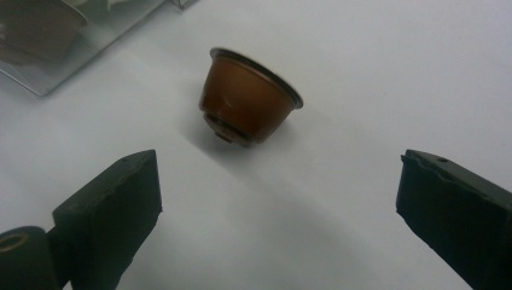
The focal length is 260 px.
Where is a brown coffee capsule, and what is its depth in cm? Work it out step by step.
Pixel: (250, 103)
Edges: (206, 78), (278, 126)
Size in the image = sqrt((278 - 206)**2 + (126 - 78)**2) = 87 px
True size ~ 4.1 cm
Distance = focal length * true size / size in the image = 260 * 4.1 / 87 = 12.3 cm
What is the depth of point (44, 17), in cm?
12.4
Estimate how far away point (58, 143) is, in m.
0.14
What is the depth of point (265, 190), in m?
0.14
